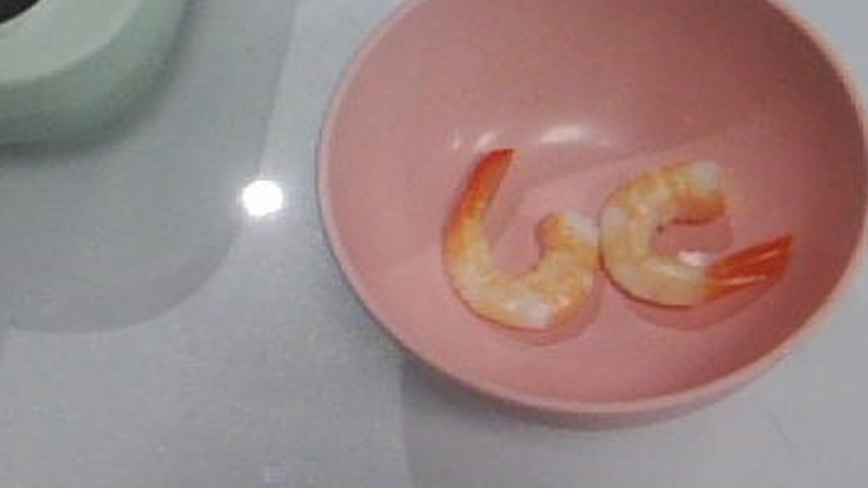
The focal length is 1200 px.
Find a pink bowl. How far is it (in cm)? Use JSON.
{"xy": [603, 59], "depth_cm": 34.0}
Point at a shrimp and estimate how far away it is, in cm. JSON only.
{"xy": [544, 296], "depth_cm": 33.0}
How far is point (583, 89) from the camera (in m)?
0.35
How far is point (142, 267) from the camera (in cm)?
35.3
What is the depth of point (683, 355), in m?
0.32
